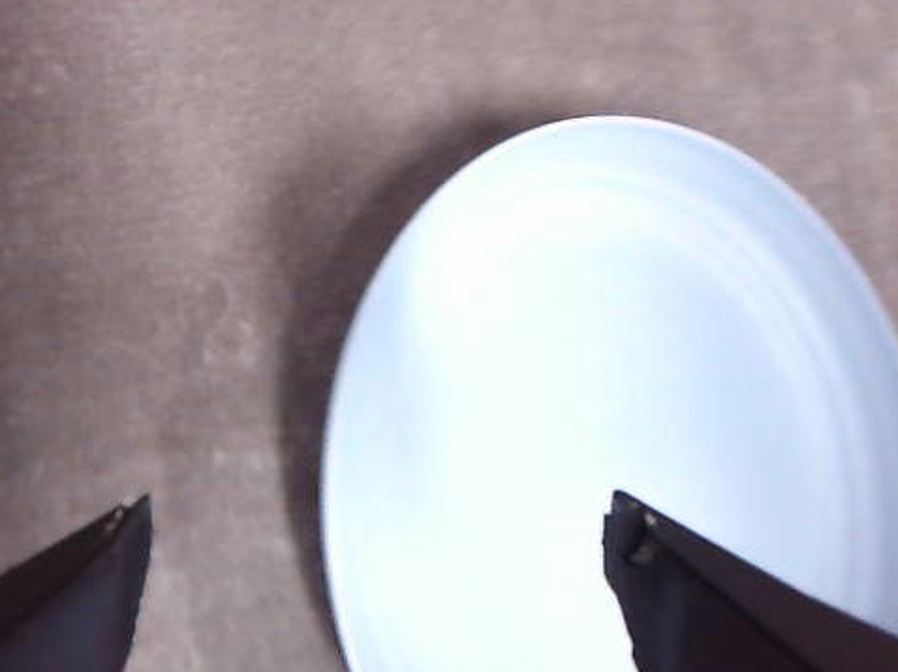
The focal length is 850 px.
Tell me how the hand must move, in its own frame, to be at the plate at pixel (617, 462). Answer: right: 2.6 in; down: 1.6 in; forward: 3.9 in
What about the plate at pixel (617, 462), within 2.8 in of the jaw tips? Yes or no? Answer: no
